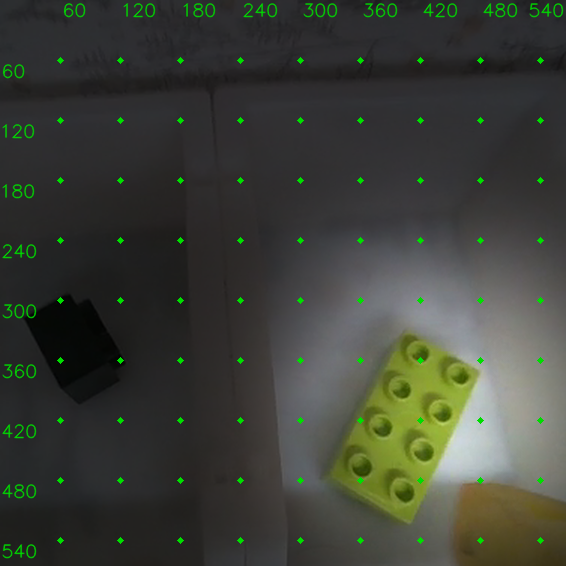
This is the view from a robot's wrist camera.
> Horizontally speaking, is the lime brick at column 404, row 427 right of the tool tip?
Yes
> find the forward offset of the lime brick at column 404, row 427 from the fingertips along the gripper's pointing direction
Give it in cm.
10.1 cm
